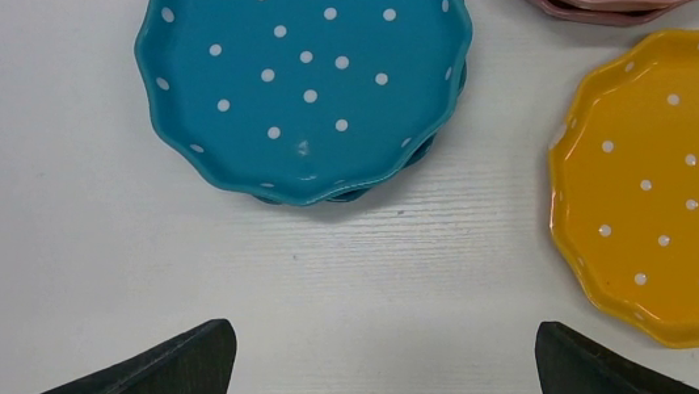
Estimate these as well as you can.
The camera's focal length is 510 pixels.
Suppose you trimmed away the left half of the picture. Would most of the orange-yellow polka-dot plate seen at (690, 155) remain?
yes
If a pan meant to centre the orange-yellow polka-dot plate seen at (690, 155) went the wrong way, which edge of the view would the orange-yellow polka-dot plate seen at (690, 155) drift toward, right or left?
right
